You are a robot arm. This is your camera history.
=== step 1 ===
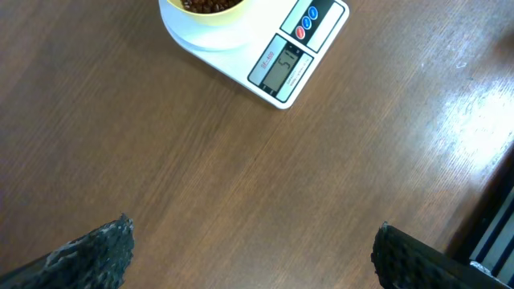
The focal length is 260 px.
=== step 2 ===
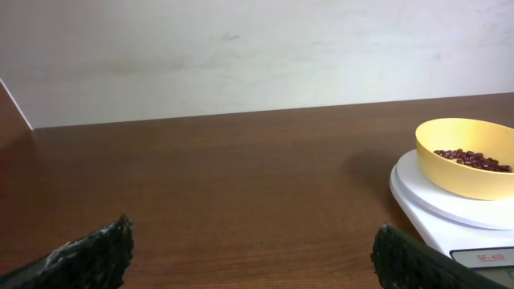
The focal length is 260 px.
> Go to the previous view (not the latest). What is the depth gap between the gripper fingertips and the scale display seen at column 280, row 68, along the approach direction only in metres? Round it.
approximately 0.25 meters
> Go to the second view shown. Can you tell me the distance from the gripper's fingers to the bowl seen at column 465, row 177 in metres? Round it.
approximately 0.27 meters
